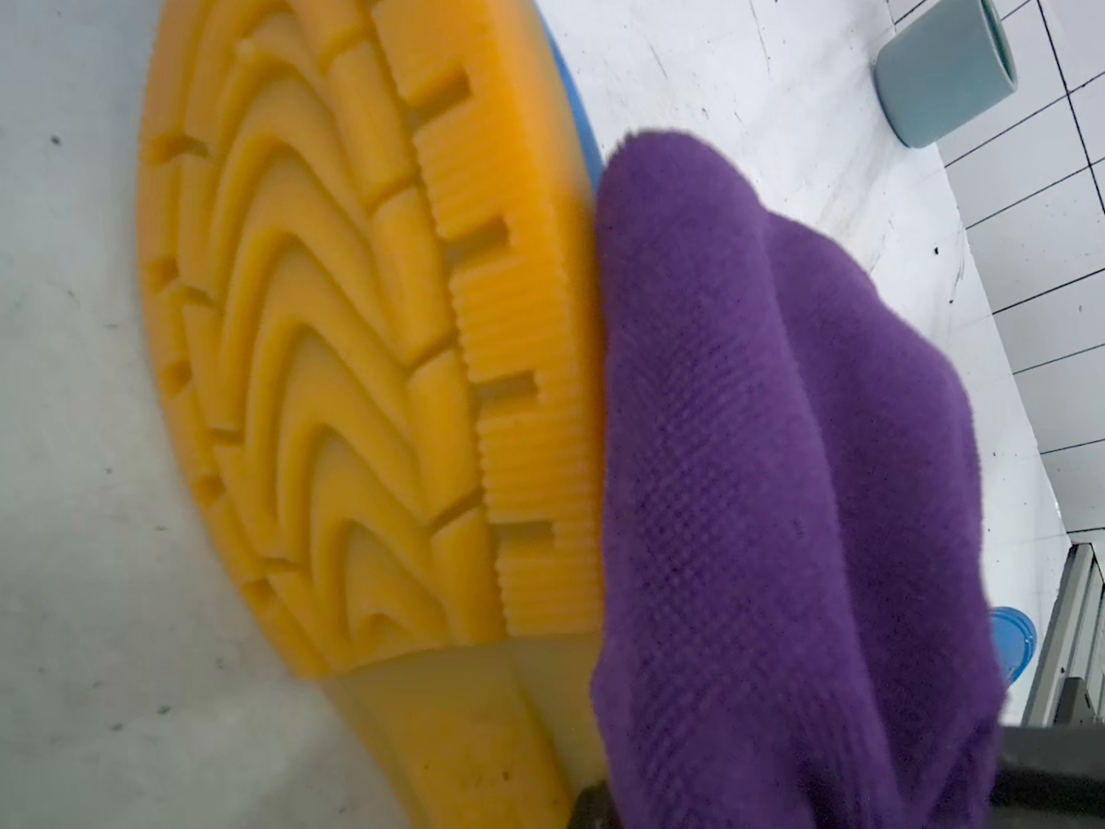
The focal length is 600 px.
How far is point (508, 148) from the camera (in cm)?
6.4
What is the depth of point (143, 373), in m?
0.10
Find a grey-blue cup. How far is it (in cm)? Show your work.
Position in the image: (946, 63)
Edge pixels: (915, 19), (975, 115)
Size in pixels = sqrt((975 - 915)^2 + (115 - 19)^2) = 113 px
Actual size ≈ 7.5 cm
Depth = focal length * actual size / size in pixels = 600 * 7.5 / 113 = 39.8 cm
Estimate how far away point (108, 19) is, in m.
0.11
